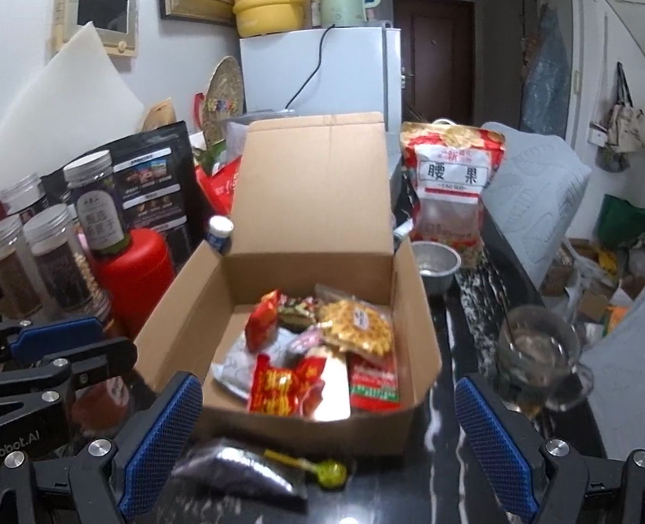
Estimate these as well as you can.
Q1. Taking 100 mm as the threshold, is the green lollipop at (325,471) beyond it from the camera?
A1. Yes.

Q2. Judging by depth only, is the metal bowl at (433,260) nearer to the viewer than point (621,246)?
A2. Yes.

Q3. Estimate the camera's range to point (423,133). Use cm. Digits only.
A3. 51.2

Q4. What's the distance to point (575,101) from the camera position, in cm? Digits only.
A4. 134.8

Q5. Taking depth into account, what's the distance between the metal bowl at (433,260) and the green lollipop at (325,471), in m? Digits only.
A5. 0.376

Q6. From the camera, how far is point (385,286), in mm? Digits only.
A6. 469

